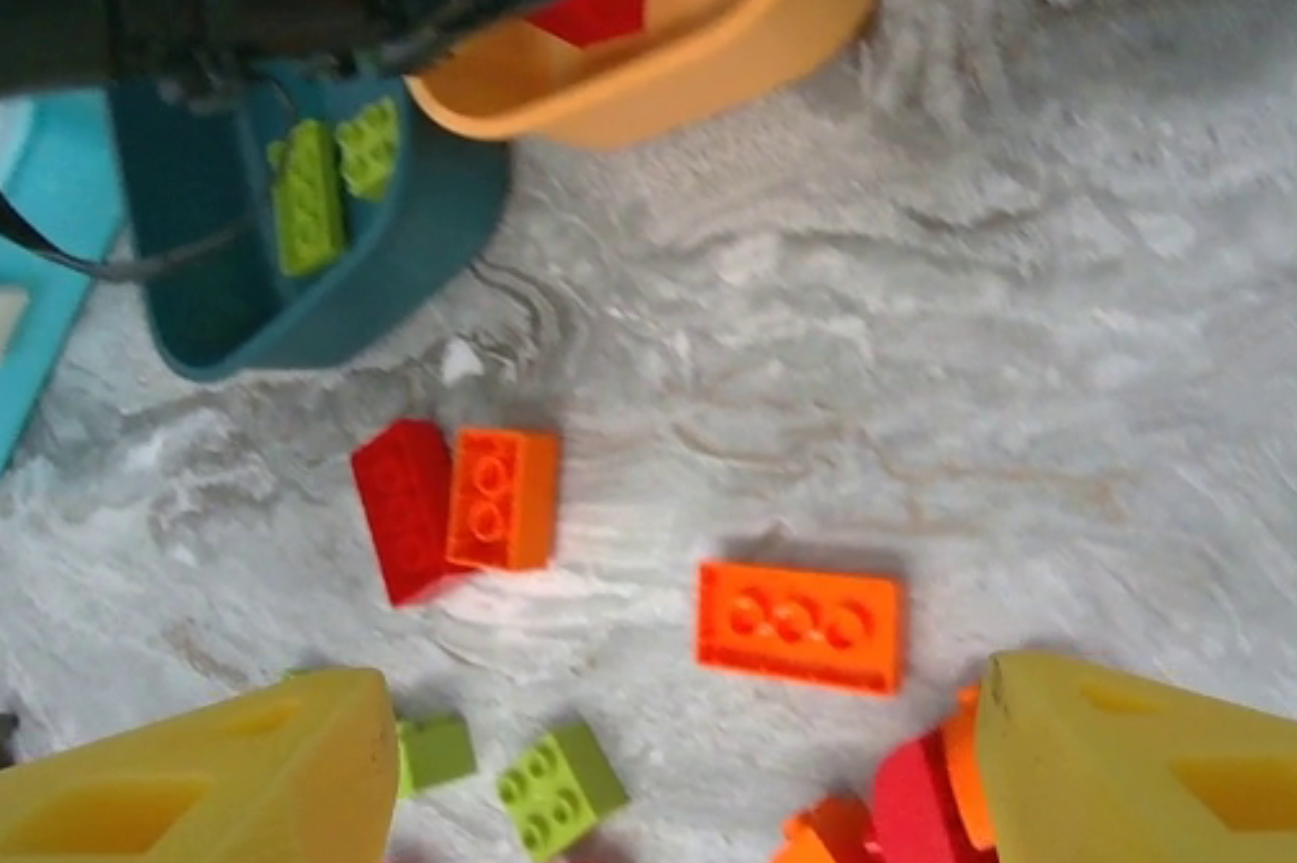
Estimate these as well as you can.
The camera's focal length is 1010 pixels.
If the image were flipped so that left becomes right, which side of the red brick at (x=399, y=507) would the orange flat brick at (x=802, y=625) be on, right or left? Return JSON.
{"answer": "left"}
From the camera's view, the orange flat brick at (x=802, y=625) is on which side of the red brick at (x=399, y=507): left or right? Return JSON.
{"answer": "right"}
